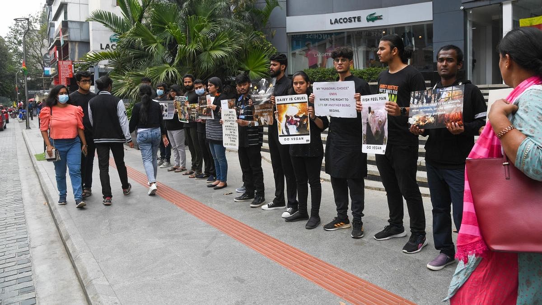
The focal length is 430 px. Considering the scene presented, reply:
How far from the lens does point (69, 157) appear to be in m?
6.98

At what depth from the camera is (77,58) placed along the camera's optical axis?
3150 cm

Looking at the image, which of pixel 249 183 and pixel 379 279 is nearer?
pixel 379 279

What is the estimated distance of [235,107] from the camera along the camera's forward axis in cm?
711

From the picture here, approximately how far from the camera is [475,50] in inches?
634

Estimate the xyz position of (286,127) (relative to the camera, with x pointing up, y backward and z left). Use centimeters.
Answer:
(32, -544, -19)

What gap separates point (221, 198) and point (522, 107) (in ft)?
19.0

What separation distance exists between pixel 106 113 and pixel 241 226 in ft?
10.7

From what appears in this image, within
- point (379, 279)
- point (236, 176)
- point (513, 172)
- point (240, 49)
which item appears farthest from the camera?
point (240, 49)

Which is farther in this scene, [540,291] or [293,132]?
[293,132]

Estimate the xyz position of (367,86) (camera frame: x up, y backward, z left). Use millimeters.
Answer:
(727, -4723, -1076)

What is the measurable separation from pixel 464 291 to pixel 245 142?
16.1ft

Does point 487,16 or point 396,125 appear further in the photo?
point 487,16

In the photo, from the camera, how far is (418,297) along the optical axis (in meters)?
3.49

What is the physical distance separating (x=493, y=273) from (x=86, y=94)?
723 cm

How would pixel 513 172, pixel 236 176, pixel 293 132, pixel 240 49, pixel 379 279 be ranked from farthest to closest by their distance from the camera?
pixel 240 49 > pixel 236 176 > pixel 293 132 > pixel 379 279 > pixel 513 172

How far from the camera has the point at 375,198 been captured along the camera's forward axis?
22.5ft

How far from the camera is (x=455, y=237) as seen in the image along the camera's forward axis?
4781 millimetres

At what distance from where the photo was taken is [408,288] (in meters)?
3.65

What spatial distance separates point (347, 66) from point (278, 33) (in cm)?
1654

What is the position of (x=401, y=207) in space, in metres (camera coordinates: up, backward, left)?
(-0.62, -4.77, -1.47)

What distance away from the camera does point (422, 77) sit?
4.20m

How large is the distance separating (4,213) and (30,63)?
55610 millimetres
